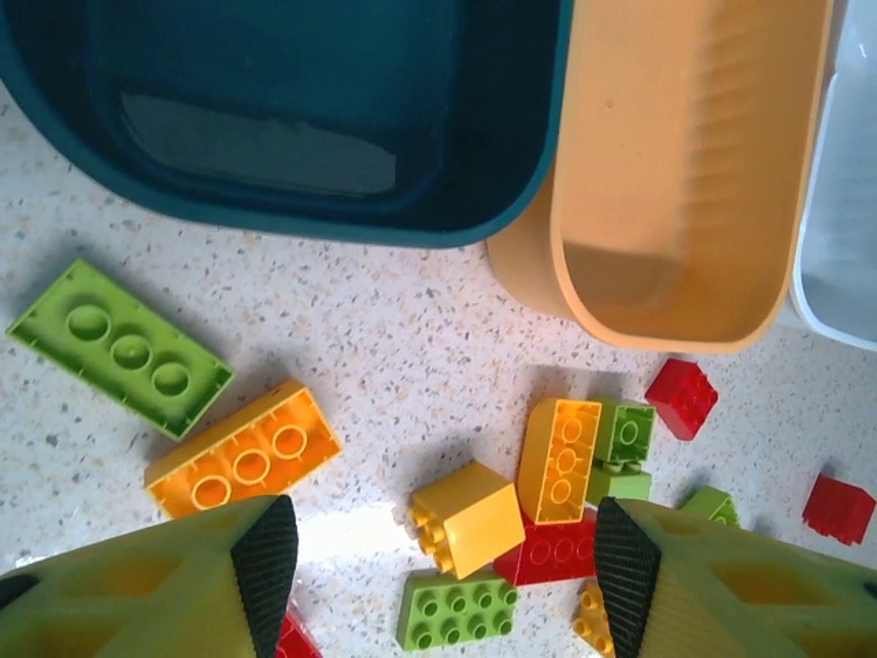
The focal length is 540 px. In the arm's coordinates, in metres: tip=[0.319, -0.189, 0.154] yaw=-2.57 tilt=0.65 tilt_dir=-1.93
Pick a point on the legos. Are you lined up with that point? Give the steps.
Legos: pixel (466, 518)
Spot straight below the gripper: (273, 388)
Offset right in the picture ~ 0.077 m
Offset up in the picture ~ -0.064 m
Picture right, in the arm's axes = (cos(yaw), sin(yaw)) = (cos(-2.57), sin(-2.57)) = (-0.841, -0.541)
Picture up, in the arm's axes = (-sin(yaw), cos(yaw)) = (0.541, -0.841)
Move = offset right * picture right + offset up * picture up = 0.077 * (-0.841, -0.541) + (-0.064) * (0.541, -0.841) = (-0.099, 0.012) m
New position = tip + move = (0.319, -0.189) + (-0.099, 0.012) = (0.220, -0.177) m
Length of the move = sqrt((-0.099)**2 + 0.012**2) = 0.100 m
Lined up (within 0.02 m)? 0.100 >= 0.02, so no
